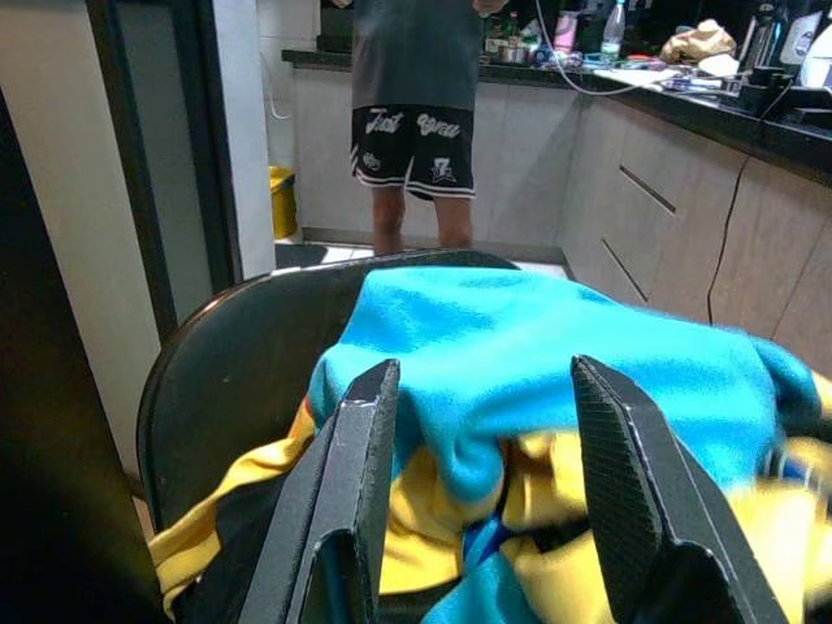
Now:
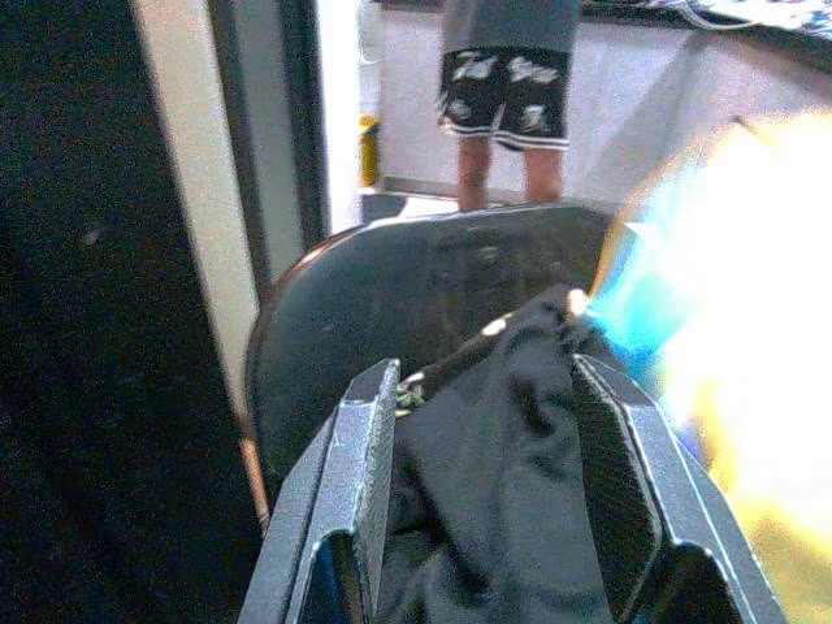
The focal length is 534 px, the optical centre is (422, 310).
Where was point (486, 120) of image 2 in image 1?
[397, 171]
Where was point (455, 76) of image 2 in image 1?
[365, 130]
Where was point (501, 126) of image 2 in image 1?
[411, 177]
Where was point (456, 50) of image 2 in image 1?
[364, 106]
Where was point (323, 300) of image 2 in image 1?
[224, 349]
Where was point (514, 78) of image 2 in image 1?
[421, 133]
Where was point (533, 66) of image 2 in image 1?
[438, 123]
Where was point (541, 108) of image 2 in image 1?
[448, 160]
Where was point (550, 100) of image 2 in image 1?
[456, 153]
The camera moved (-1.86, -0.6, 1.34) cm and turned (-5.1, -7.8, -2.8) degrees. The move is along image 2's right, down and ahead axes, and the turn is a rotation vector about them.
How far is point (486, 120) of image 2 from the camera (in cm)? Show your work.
In image 1: (397, 171)
Lens distortion: small
With the camera's turn undone = (397, 171) rotated by (5.1, 7.8, 2.8) degrees = (478, 119)
Parallax in x = 478 - 486 = -8 px, too small to triangulate
Depth by eye ≈ 112.0 cm
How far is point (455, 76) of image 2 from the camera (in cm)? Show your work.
In image 1: (365, 130)
Lens distortion: small
With the camera's turn undone = (365, 130) rotated by (5.1, 7.8, 2.8) degrees = (448, 75)
Parallax in x = 448 - 455 = -7 px, too small to triangulate
Depth by eye ≈ 110.1 cm
